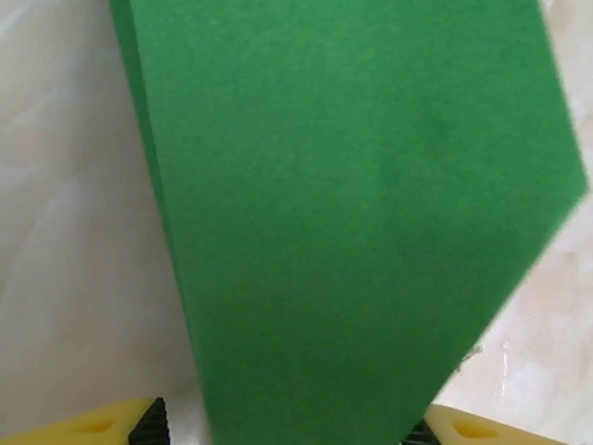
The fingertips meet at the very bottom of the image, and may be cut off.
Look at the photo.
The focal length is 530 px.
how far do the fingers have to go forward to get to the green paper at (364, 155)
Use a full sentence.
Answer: Counting only the direction the gripper points, the green paper is ahead of the jaw tips by 10mm.
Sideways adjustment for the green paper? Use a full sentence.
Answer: In the left-right direction, the green paper is displaced from the claw by 12mm right.
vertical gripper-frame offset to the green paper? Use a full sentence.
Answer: In end-effector coordinates, the vertical delta from the gripper's pointing axis to the green paper is 47mm up.
